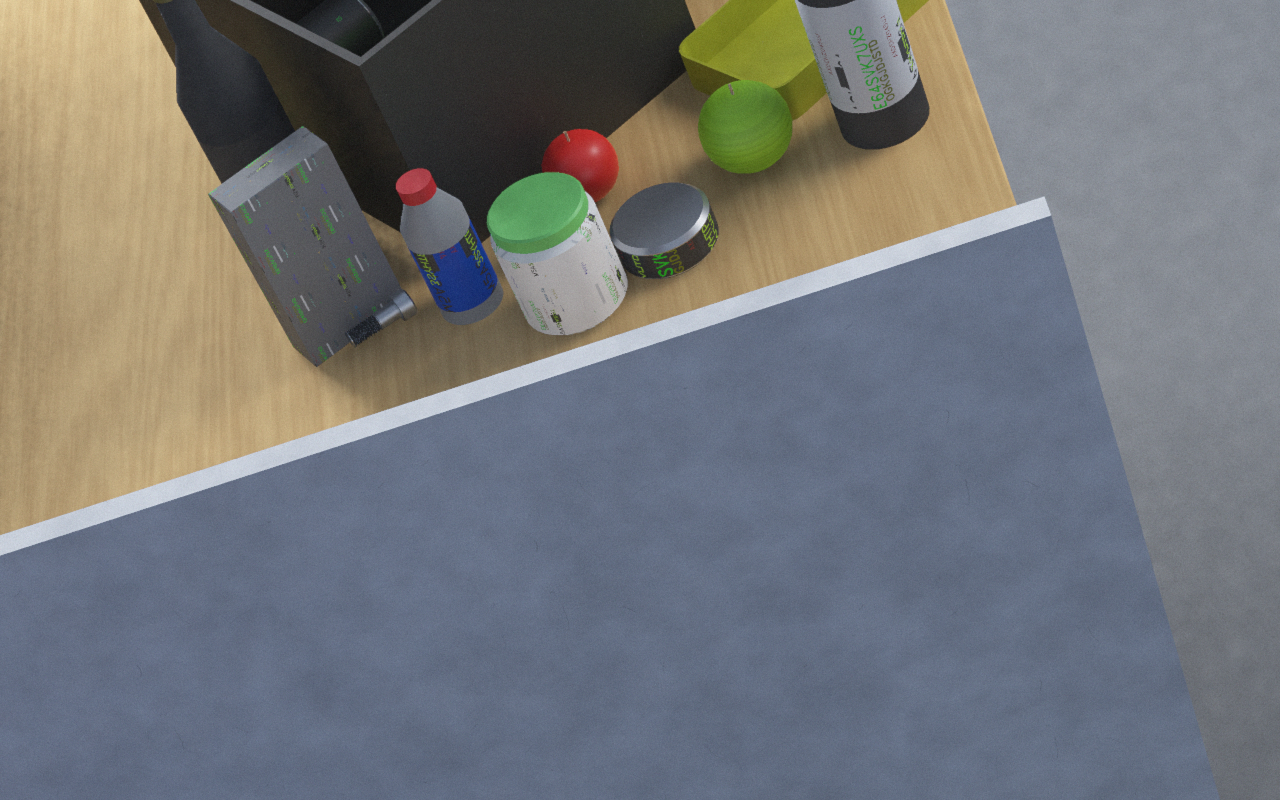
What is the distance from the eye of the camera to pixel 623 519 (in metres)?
1.961

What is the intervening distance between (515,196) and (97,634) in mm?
505

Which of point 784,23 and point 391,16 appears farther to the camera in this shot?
point 391,16

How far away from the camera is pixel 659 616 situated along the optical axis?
203.1cm

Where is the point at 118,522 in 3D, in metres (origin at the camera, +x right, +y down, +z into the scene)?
(-0.353, 0.083, 1.907)

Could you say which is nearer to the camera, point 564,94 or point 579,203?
point 579,203

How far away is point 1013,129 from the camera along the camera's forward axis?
3.523m

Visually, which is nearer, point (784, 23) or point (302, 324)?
point (302, 324)

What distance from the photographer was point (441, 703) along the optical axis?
6.778ft

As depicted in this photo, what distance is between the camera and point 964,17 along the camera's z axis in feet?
12.174

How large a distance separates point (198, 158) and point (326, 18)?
177 millimetres

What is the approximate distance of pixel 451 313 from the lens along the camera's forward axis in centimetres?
231.4

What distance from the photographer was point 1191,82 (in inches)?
136.98

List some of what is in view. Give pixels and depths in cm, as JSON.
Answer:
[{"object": "jar", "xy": [556, 254], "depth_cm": 220.5}, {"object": "bottle", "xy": [447, 250], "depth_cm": 226.5}]

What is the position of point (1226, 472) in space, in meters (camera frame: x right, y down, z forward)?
(0.628, 0.078, 3.022)

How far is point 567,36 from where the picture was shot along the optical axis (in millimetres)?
2362

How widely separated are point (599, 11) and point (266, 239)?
1.155 ft

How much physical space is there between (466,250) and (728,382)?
1.476 ft
